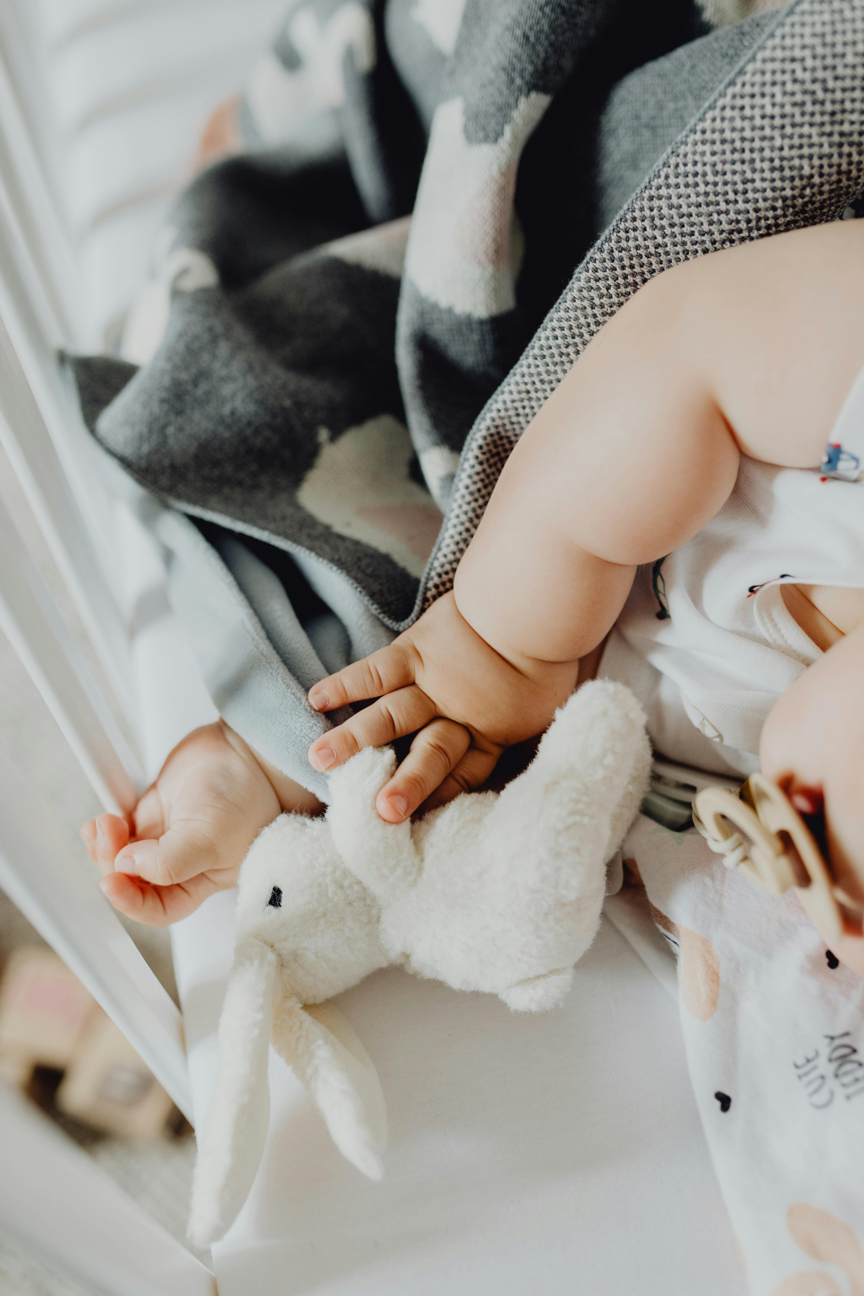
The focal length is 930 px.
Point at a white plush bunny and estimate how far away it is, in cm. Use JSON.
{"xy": [415, 919], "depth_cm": 31.7}
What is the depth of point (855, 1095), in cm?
29.5
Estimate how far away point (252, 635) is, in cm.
36.5
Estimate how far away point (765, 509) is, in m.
0.32
